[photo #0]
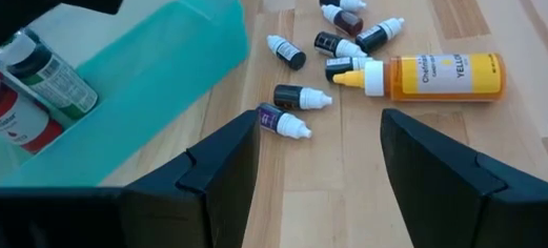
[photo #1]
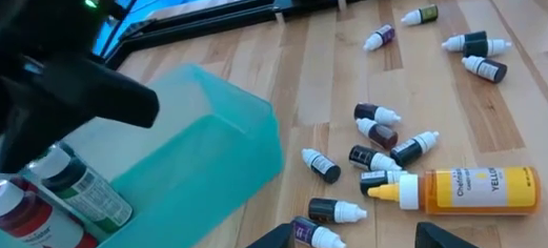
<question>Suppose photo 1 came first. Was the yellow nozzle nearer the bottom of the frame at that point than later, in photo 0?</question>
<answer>yes</answer>
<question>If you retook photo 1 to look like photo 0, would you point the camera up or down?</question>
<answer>down</answer>
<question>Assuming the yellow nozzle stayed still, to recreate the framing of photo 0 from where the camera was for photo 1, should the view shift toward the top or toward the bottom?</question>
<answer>toward the bottom</answer>
